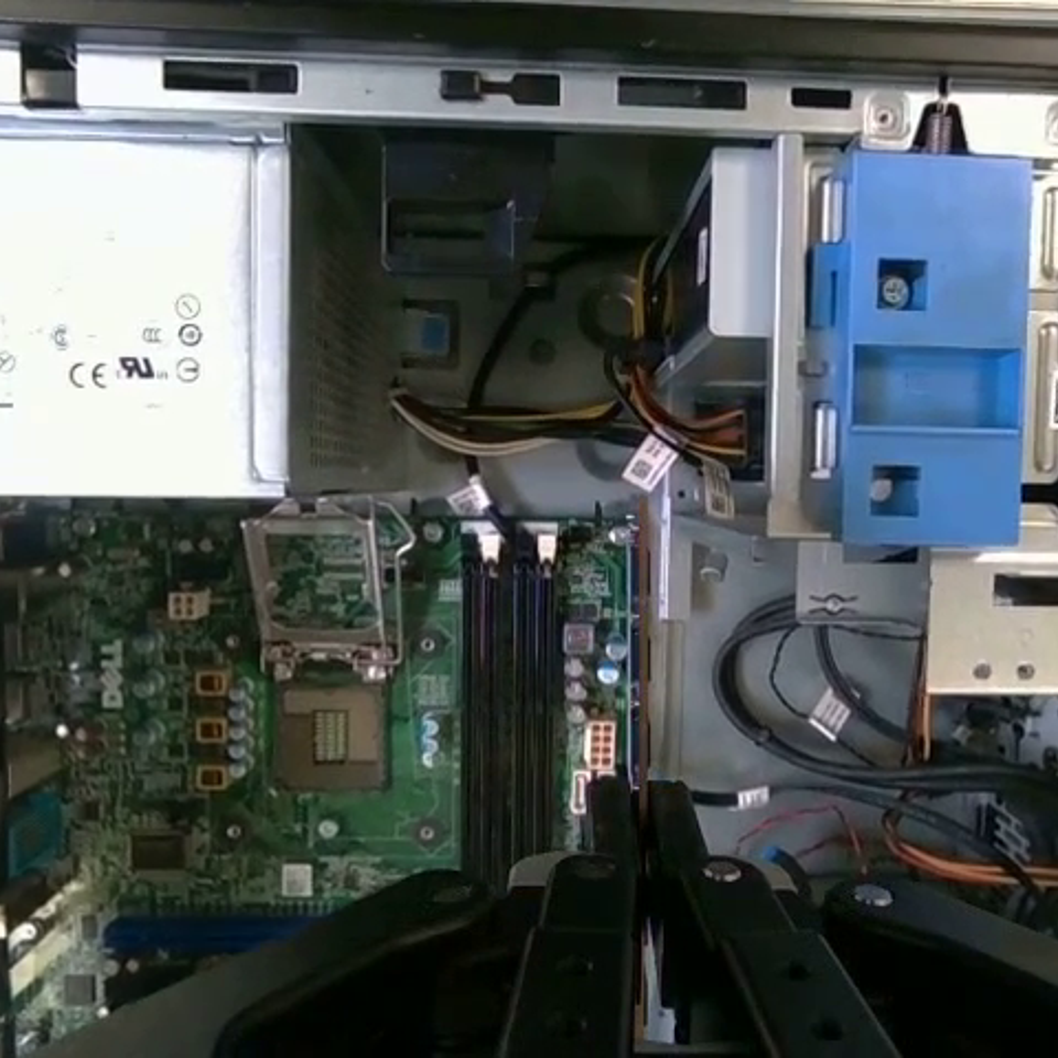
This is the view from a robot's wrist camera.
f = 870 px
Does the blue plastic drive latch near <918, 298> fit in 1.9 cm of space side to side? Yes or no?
no

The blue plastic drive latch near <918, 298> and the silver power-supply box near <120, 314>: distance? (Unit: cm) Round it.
A straight line from the blue plastic drive latch near <918, 298> to the silver power-supply box near <120, 314> would be 17 cm long.

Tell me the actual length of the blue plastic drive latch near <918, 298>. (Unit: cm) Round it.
The real-world length of the blue plastic drive latch near <918, 298> comes to approximately 8 cm.

